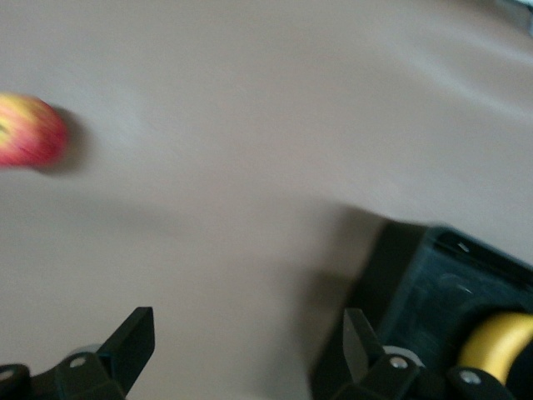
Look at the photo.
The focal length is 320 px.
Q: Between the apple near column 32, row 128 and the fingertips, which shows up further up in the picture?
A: the apple near column 32, row 128
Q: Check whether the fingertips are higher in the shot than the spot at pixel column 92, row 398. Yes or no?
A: yes
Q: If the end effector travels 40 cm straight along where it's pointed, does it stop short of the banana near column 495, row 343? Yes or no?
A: no
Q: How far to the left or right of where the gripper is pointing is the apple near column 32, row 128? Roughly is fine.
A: left 19 cm
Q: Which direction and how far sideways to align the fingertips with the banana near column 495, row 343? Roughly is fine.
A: right 27 cm
